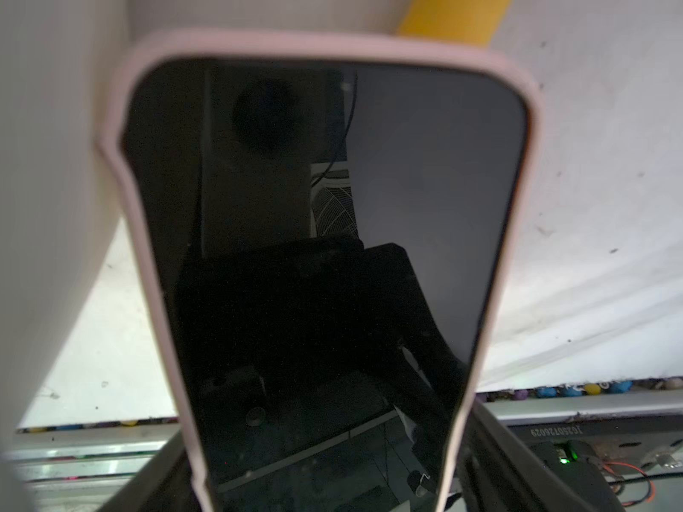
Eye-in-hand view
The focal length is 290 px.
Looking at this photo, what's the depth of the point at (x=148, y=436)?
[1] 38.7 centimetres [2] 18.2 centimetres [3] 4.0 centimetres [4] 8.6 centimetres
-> [2]
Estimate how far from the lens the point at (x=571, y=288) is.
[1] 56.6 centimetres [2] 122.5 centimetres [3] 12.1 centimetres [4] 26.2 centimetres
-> [3]
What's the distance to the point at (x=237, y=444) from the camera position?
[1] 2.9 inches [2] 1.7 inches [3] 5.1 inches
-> [1]
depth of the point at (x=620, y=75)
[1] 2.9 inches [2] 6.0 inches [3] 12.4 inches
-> [1]
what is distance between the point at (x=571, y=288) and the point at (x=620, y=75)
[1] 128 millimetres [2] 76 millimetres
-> [2]
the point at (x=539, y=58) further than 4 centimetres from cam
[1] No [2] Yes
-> [2]
